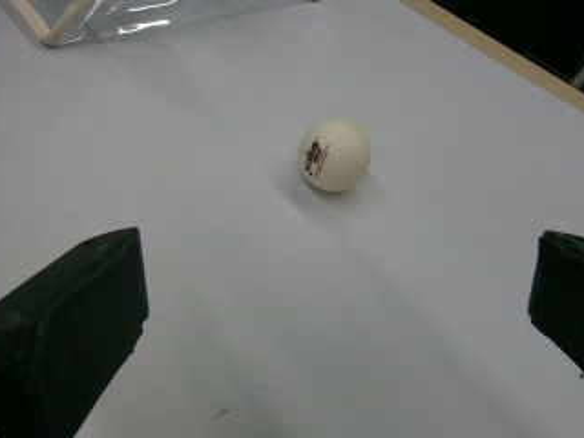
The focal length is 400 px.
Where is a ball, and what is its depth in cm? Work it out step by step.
Position in the image: (334, 156)
Opposite edges: (298, 156), (371, 156)
Size in pixels = 371 − 298 = 73 px
Physical size ≈ 3.9 cm
Distance from the camera = focal length × physical size / size in pixels = 400 × 3.9 / 73 = 21.4 cm
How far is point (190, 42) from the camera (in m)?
0.298
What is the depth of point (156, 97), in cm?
25.2
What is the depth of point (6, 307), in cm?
5.8
